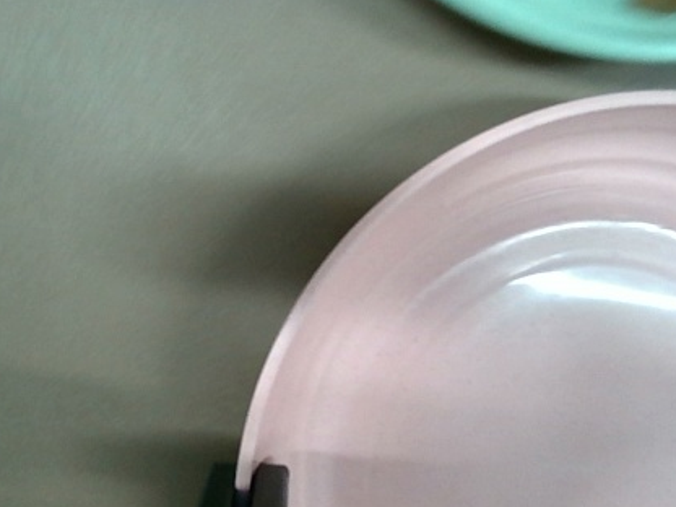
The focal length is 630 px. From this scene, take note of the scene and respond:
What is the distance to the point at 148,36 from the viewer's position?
161 mm

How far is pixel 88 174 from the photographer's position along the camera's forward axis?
0.539ft

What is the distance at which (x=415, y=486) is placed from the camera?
17.3 centimetres

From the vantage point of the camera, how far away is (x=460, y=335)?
169mm

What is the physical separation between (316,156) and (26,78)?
7.8 cm

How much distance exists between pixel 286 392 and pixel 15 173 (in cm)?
9.3

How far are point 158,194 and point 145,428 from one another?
67 mm

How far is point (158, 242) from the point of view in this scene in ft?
0.552

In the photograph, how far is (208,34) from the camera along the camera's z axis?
0.162 meters

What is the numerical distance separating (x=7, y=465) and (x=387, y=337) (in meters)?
0.117

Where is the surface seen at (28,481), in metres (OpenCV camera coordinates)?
(-0.091, 0.067, 0.174)

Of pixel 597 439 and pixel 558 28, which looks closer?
pixel 558 28

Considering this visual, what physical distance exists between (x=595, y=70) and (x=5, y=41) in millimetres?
153

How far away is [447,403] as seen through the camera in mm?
171

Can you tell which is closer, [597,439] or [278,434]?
[278,434]

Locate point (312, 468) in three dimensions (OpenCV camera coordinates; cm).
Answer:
(-0.7, 5.7, 16.3)

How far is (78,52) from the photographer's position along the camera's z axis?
0.524 ft

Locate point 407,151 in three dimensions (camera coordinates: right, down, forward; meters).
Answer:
(0.018, -0.027, 0.170)

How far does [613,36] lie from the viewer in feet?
0.512

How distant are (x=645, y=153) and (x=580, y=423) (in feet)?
0.240
